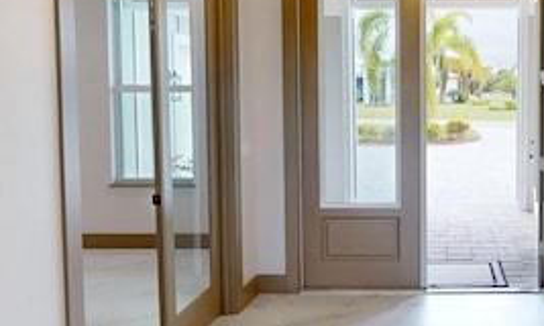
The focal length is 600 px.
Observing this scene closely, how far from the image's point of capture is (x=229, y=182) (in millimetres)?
4012

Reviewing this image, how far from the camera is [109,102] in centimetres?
587

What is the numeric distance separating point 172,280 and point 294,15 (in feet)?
6.25

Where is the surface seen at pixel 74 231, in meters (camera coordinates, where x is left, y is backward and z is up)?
(0.69, -2.46, -0.24)

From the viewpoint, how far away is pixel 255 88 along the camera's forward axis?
4297 millimetres

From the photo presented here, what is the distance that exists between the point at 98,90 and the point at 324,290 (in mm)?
2831

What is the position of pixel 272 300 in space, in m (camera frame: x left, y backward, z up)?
(-0.04, -4.37, -0.94)

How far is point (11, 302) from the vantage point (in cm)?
217

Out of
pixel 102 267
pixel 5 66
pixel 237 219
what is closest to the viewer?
pixel 5 66

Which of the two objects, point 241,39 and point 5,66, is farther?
point 241,39

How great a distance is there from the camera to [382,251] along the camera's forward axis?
173 inches

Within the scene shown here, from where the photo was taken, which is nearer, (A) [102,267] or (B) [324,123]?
(B) [324,123]

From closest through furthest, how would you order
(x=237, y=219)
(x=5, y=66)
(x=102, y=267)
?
1. (x=5, y=66)
2. (x=237, y=219)
3. (x=102, y=267)

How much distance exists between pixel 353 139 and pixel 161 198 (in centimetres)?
159

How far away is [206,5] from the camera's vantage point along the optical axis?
3.83m

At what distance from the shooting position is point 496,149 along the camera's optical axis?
35.3ft

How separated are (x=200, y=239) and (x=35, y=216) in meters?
1.73

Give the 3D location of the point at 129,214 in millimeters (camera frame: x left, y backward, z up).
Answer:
(1217, -5953, -446)

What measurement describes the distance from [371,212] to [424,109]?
2.78 ft

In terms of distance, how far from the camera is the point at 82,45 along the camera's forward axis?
5.82m

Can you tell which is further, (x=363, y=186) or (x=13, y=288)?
(x=363, y=186)

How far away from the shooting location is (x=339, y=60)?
428 cm

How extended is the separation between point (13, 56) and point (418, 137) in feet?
9.10
